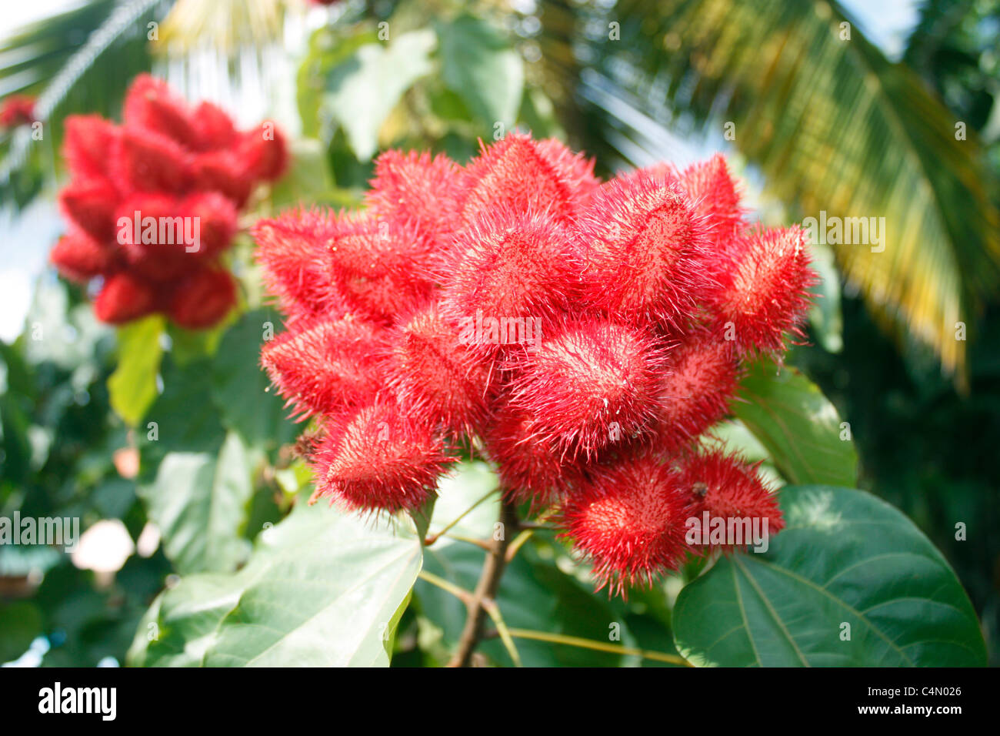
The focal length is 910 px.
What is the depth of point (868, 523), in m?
0.311
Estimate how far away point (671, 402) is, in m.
0.262
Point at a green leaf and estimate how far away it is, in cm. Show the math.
Position in the image: (832, 593)
Edge pixels: (679, 600), (964, 591)
Size in pixels = √((964 − 679)² + (600 − 591)²) = 285 px
True size ≈ 9.5 cm
Depth = focal length × true size ÷ size in pixels = 910 × 9.5 ÷ 285 = 30.3 cm
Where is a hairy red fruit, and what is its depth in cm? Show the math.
Position in the image: (590, 383)
Edge pixels: (512, 406), (662, 363)
Size in pixels = √((662 − 512)² + (406 − 363)²) = 156 px
True size ≈ 4.2 cm
Depth = focal length × true size ÷ size in pixels = 910 × 4.2 ÷ 156 = 24.5 cm
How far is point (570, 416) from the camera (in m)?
0.243
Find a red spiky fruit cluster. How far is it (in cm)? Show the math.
Position in the image: (534, 339)
Edge pixels: (282, 306), (778, 355)
Size in pixels = √((778 − 282)² + (355 − 306)²) = 498 px
True size ≈ 14.4 cm
Depth = focal length × true size ÷ size in pixels = 910 × 14.4 ÷ 498 = 26.3 cm
